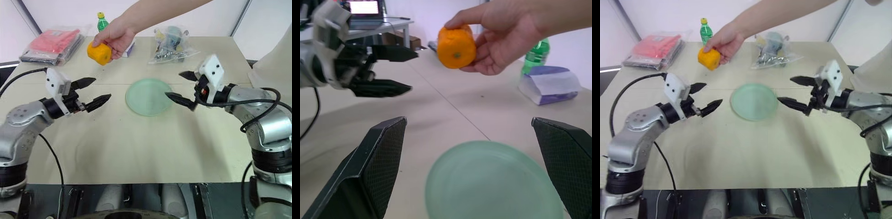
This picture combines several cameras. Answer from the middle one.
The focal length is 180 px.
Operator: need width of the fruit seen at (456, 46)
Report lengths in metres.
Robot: 0.058 m
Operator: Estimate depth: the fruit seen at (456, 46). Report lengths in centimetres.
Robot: 25.8 cm
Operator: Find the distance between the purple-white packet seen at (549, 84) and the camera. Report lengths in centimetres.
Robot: 47.7 cm
